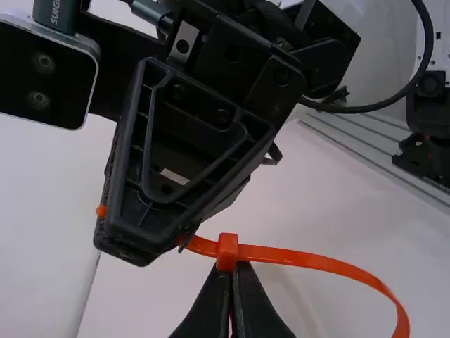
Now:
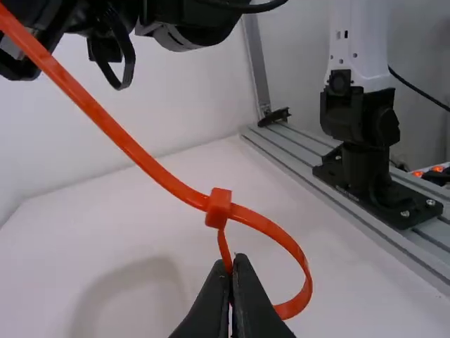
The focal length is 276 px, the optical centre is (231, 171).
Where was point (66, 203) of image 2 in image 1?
hidden
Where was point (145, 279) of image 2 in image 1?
hidden
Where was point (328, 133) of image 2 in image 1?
[414, 129]
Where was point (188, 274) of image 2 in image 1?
[289, 273]
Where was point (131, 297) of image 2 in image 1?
hidden
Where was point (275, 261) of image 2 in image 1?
[370, 256]
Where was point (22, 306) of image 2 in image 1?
[154, 306]
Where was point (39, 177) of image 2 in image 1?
hidden
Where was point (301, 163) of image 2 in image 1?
[375, 150]
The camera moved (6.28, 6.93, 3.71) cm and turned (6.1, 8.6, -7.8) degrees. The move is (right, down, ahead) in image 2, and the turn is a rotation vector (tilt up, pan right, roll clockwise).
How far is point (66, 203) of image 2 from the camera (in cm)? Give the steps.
Same point in image 1: hidden, so can't triangulate
Estimated depth ~ 70.9 cm
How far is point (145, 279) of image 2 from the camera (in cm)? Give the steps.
Same point in image 1: hidden, so can't triangulate
Estimated depth ~ 38.2 cm
